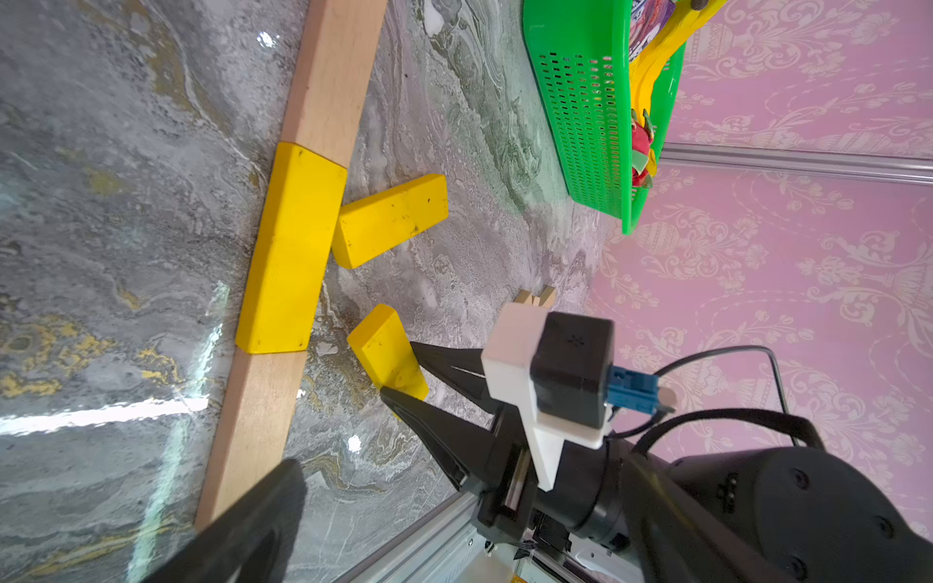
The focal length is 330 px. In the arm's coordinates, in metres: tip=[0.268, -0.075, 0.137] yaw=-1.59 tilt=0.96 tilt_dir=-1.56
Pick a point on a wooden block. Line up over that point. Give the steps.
Wooden block: at (264, 381)
Where the gripper would land: (267, 339)
Offset right in the picture ~ -0.006 m
Offset up in the picture ~ -0.020 m
Picture right, in the arm's axes = (cos(yaw), sin(yaw)) = (cos(-1.59), sin(-1.59)) = (-0.019, -1.000)
Picture up, in the arm's axes = (-sin(yaw), cos(yaw)) = (1.000, -0.019)
Move = offset right * picture right + offset up * picture up = -0.006 * (-0.019, -1.000) + (-0.020) * (1.000, -0.019) = (-0.020, 0.006) m
Target = tip + move = (0.268, -0.075) + (-0.020, 0.006) = (0.248, -0.069) m
Length of the move = sqrt((-0.020)**2 + 0.006**2) = 0.021 m
Lined up to begin with (within 0.02 m)? 0.021 >= 0.02, so no
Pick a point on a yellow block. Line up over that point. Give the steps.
Yellow block: at (309, 180)
Where the gripper would land: (267, 339)
Offset right in the picture ~ 0.036 m
Offset up in the picture ~ 0.063 m
Picture right, in the arm's axes = (cos(yaw), sin(yaw)) = (cos(-1.59), sin(-1.59)) = (-0.019, -1.000)
Picture up, in the arm's axes = (-sin(yaw), cos(yaw)) = (1.000, -0.019)
Move = offset right * picture right + offset up * picture up = 0.036 * (-0.019, -1.000) + 0.063 * (1.000, -0.019) = (0.062, -0.037) m
Target = tip + move = (0.268, -0.075) + (0.062, -0.037) = (0.330, -0.112) m
Length of the move = sqrt(0.062**2 + (-0.037)**2) = 0.072 m
Lined up to begin with (within 0.02 m)? 0.072 >= 0.02, so no
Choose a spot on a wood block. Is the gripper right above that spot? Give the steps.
Wood block: at (345, 23)
Where the gripper would land: (267, 339)
Offset right in the picture ~ 0.067 m
Offset up in the picture ~ 0.123 m
Picture right, in the arm's axes = (cos(yaw), sin(yaw)) = (cos(-1.59), sin(-1.59)) = (-0.019, -1.000)
Picture up, in the arm's axes = (-sin(yaw), cos(yaw)) = (1.000, -0.019)
Move = offset right * picture right + offset up * picture up = 0.067 * (-0.019, -1.000) + 0.123 * (1.000, -0.019) = (0.122, -0.069) m
Target = tip + move = (0.268, -0.075) + (0.122, -0.069) = (0.390, -0.144) m
Length of the move = sqrt(0.122**2 + (-0.069)**2) = 0.140 m
Lined up (within 0.02 m)? 0.140 >= 0.02, so no
